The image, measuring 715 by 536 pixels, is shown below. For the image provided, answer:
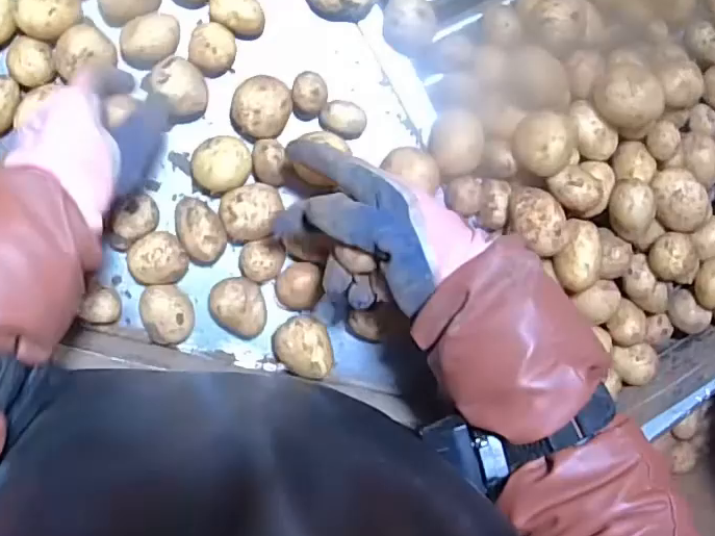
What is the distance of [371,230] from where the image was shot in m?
0.400

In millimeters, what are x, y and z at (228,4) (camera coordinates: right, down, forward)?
(-92, -210, 472)

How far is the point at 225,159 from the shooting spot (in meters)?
0.486

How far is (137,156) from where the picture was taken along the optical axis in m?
0.397

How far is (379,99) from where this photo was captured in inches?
20.92

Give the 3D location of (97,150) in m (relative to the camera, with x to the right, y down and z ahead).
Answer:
(-0.160, -0.075, 0.373)

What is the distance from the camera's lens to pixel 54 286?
0.327 metres

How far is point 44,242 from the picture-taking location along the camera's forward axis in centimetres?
32.0

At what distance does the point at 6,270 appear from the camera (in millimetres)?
310

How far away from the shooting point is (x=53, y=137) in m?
0.368

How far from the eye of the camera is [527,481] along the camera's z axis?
36.9cm
